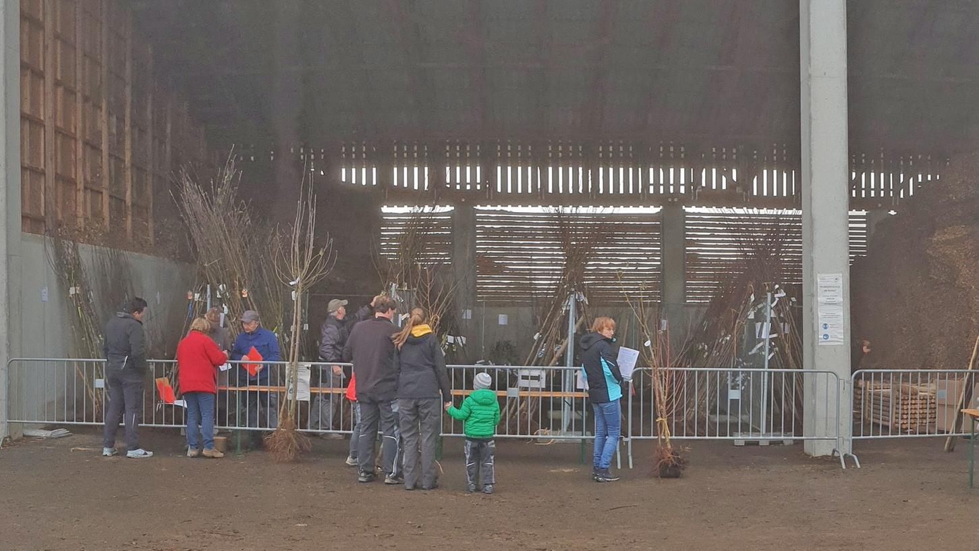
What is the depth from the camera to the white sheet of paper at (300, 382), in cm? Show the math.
Opposite edges: (300, 362), (299, 401)
True size across the line of sight ≈ 36.7 cm
Size in the image = √((300 − 299)² + (401 − 362)²) = 39 px
Focal length ≈ 980 px
Distance from the camera = focal length × true size / size in the image = 980 × 36.7 / 39 = 922.2 cm
